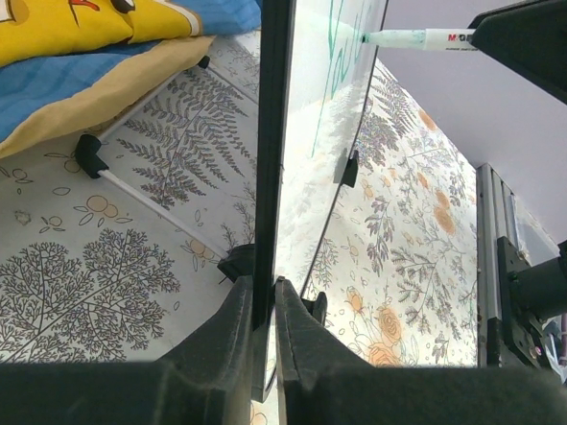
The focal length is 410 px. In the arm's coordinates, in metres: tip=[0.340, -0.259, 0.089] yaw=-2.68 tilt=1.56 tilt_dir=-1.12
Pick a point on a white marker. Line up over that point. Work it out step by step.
White marker: at (424, 38)
Spot straight below the gripper: (266, 286)
Error right in the picture ≈ 0.045 m
Error up in the picture ≈ 0.127 m
Picture right, in the arm's axes = (cos(yaw), sin(yaw)) = (cos(-2.68), sin(-2.68)) = (-0.895, -0.445)
Picture up, in the arm's axes = (-sin(yaw), cos(yaw)) = (0.445, -0.895)
Move = error right × picture right + error up × picture up = 0.045 × (-0.895, -0.445) + 0.127 × (0.445, -0.895) = (0.016, -0.134) m
New position = tip + move = (0.340, -0.259) + (0.016, -0.134) = (0.356, -0.393) m
Distance to move = √(0.016² + (-0.134)²) = 0.135 m
Lined up already (within 0.02 m)? 0.135 ≥ 0.02, so no
